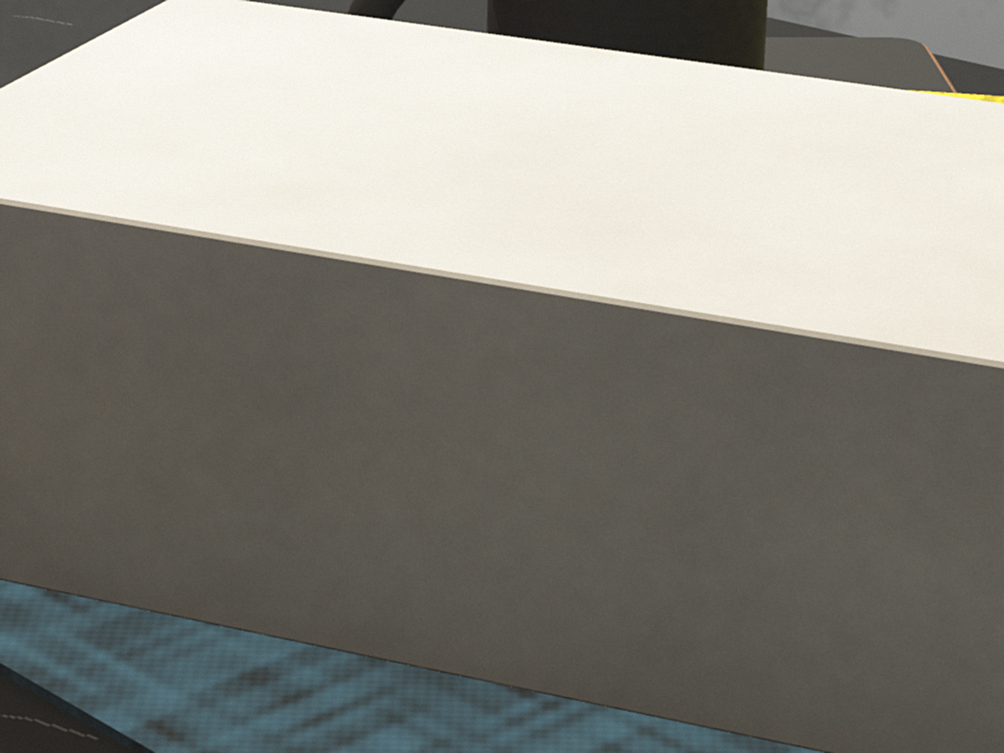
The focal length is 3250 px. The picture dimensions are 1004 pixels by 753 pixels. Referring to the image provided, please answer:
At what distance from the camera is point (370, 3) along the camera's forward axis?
2.422 ft

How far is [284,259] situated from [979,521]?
130 millimetres

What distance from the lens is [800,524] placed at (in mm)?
550

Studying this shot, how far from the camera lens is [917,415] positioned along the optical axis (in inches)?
21.04

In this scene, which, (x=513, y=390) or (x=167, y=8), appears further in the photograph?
(x=167, y=8)

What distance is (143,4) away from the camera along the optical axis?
1.00 meters

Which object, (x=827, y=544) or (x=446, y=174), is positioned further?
(x=446, y=174)

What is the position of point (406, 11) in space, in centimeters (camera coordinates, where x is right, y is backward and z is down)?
(-2.9, -99.5, -11.2)

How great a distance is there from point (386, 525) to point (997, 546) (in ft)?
0.37

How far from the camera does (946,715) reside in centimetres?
55.2

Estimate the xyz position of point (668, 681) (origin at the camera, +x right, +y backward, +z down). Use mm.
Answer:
(29, -571, 54)

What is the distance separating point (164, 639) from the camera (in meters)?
0.60

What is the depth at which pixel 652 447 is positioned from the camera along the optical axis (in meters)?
0.56

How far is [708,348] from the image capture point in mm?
545

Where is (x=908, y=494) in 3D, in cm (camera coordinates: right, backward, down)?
(6.8, -54.0, 2.0)

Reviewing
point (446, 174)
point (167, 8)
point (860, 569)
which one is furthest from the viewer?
point (167, 8)

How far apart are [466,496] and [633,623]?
0.121ft

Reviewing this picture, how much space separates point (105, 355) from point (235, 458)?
0.03m

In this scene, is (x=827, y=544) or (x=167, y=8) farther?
(x=167, y=8)

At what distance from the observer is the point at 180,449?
593 mm

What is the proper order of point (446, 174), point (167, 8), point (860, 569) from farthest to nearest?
point (167, 8)
point (446, 174)
point (860, 569)

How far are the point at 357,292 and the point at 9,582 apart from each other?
10.2cm

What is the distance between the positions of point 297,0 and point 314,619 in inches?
17.33
